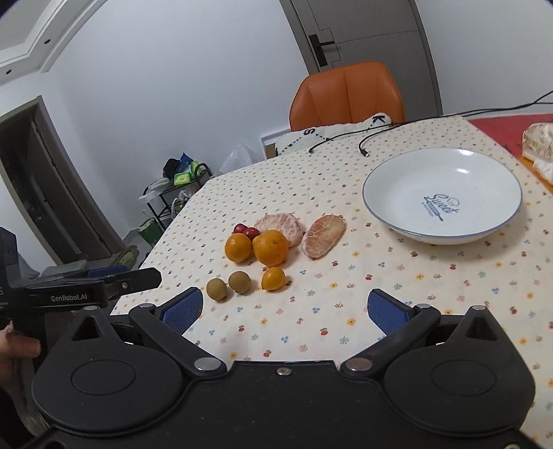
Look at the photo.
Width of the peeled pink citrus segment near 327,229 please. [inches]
1.4 in
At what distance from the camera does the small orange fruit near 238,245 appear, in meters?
0.328 m
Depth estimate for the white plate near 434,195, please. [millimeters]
297 mm
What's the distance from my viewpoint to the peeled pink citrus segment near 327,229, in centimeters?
31.1 cm
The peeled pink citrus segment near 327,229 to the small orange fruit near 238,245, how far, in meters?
0.113 m
